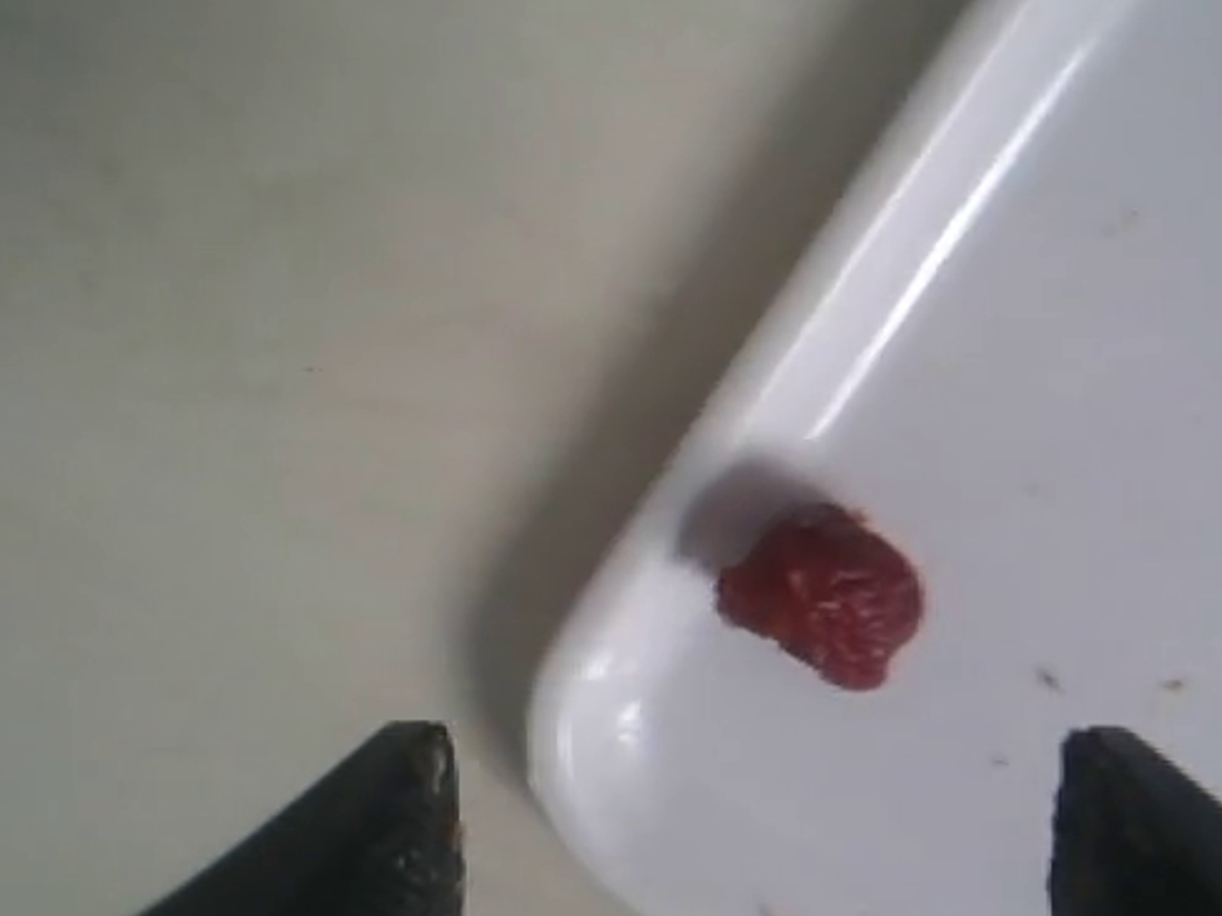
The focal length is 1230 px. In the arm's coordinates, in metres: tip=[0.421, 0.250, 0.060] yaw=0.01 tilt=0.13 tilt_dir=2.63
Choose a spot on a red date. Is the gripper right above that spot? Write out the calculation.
Red date: pixel (819, 591)
Where the gripper would land: (791, 582)
Error right in the picture ≈ 0.004 m
Error up in the picture ≈ -0.001 m
Picture right, in the arm's axes = (cos(yaw), sin(yaw)) = (cos(0.01), sin(0.01)) = (1.000, 0.010)
Picture up, in the arm's axes = (-sin(yaw), cos(yaw)) = (-0.010, 1.000)
Move = error right · picture right + error up · picture up = 0.004 · (1.000, 0.010) + (-0.001) · (-0.010, 1.000) = (0.004, -0.001) m
Goal = tip + move = (0.421, 0.250) + (0.004, -0.001) = (0.425, 0.249) m
Length of the move = √(0.004² + (-0.001)²) = 0.004 m
Lined up (within 0.02 m)? 0.004 < 0.02, so yes
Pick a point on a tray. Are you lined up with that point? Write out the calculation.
Tray: pixel (1210, 420)
Where the gripper would land: (791, 582)
Error right in the picture ≈ 0.059 m
Error up in the picture ≈ 0.020 m
Picture right, in the arm's axes = (cos(yaw), sin(yaw)) = (cos(0.01), sin(0.01)) = (1.000, 0.010)
Picture up, in the arm's axes = (-sin(yaw), cos(yaw)) = (-0.010, 1.000)
Move = error right · picture right + error up · picture up = 0.059 · (1.000, 0.010) + 0.020 · (-0.010, 1.000) = (0.059, 0.021) m
Goal = tip + move = (0.421, 0.250) + (0.059, 0.021) = (0.480, 0.271) m
Length of the move = √(0.059² + 0.021²) = 0.063 m
Lined up (within 0.02 m)? 0.063 ≥ 0.02, so no
